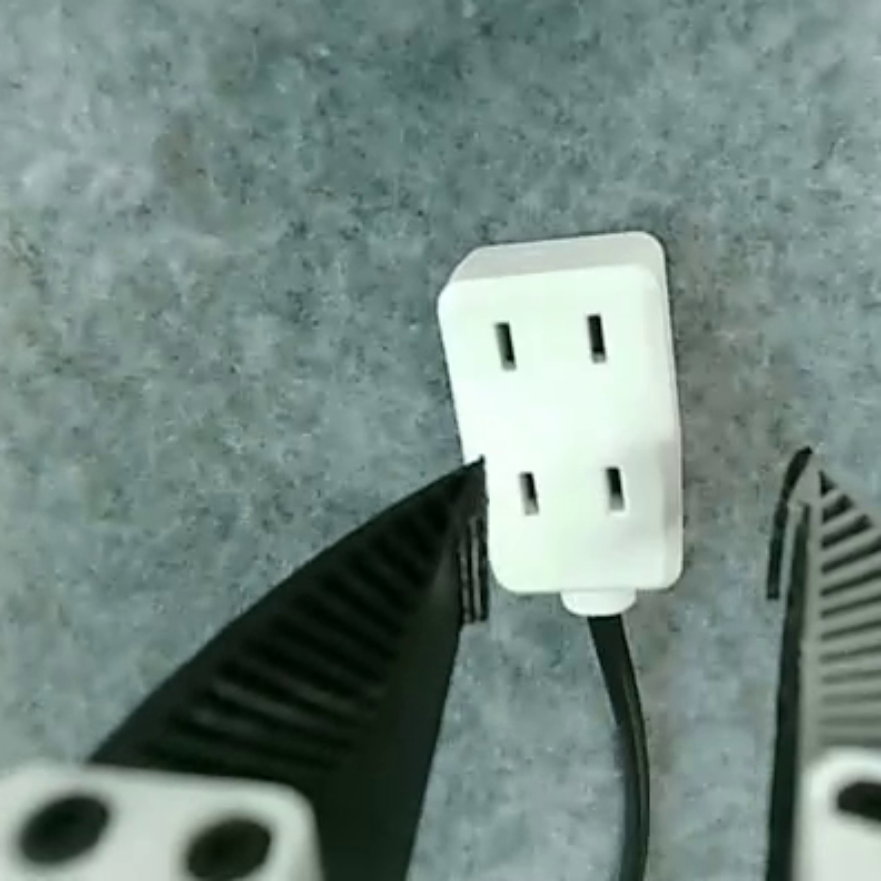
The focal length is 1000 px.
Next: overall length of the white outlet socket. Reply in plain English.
It comes to about 54mm.

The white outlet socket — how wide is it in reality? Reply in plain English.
My estimate is 29mm.

